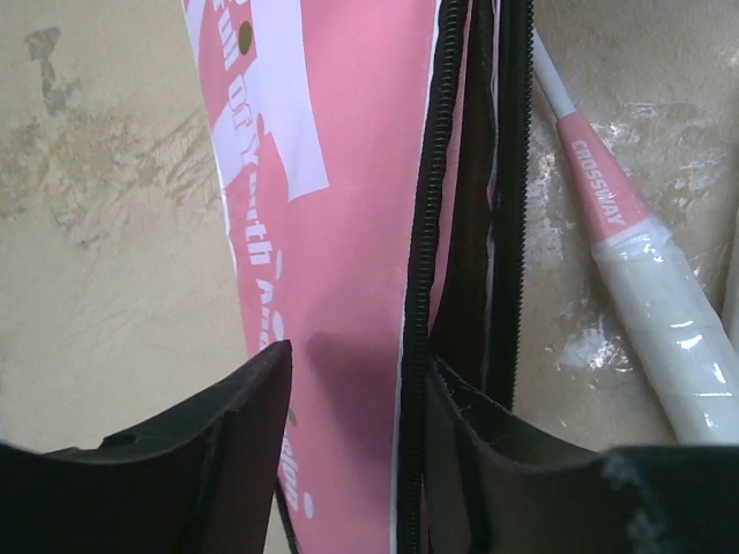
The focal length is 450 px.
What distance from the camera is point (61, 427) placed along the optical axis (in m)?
0.309

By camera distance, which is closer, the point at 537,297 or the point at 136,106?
the point at 537,297

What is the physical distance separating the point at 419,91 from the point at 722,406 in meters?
0.130

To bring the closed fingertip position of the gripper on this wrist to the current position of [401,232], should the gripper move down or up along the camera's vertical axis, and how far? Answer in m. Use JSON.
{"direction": "up", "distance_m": 0.037}

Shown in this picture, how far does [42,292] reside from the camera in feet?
1.006

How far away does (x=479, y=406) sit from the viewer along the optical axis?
3.70 inches

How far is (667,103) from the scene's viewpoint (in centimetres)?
17.1

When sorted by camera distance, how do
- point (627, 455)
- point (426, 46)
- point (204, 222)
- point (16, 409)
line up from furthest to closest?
point (16, 409), point (204, 222), point (426, 46), point (627, 455)

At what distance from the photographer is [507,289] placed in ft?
0.385

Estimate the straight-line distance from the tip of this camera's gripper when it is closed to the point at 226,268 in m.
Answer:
0.130

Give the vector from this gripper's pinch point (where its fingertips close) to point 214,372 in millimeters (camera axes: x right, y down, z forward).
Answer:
(-85, 28, 110)

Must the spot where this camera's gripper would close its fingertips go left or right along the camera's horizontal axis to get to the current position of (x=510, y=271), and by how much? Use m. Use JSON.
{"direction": "right", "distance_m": 0.043}

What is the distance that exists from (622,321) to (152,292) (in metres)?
0.249

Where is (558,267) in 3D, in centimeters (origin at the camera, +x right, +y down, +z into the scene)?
(7.6, -0.6, 18.9)

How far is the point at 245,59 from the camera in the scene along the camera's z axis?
169 mm

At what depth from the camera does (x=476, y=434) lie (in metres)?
0.078

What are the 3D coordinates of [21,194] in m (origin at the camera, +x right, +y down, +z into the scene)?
(-0.245, -0.060, 0.307)

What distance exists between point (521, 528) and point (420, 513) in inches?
2.90

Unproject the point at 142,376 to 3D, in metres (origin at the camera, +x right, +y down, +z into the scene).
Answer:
(-0.146, 0.060, 0.278)

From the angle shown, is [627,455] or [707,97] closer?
[627,455]

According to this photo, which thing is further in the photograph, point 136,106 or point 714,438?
point 136,106

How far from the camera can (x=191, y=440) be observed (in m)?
0.071

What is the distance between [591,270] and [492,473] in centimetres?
15.1

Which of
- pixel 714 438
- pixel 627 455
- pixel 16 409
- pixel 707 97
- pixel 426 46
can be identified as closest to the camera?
pixel 627 455

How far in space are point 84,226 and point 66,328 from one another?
0.071 metres

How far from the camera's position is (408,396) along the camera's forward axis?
0.387 feet

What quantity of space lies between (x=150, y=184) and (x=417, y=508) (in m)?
0.237
